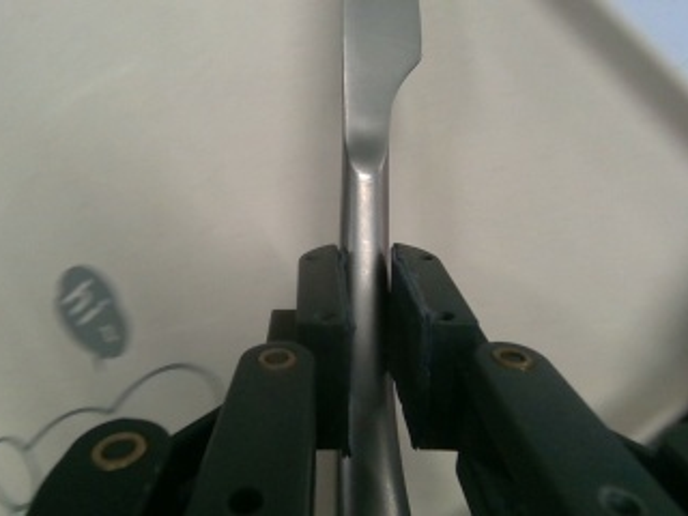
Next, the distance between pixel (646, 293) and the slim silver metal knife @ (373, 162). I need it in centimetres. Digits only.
9
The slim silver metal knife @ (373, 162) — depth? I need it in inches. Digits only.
4
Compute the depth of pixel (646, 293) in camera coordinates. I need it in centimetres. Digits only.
14
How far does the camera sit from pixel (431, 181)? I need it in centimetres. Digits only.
15
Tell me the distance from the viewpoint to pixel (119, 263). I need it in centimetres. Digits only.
15
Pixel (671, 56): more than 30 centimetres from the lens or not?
no
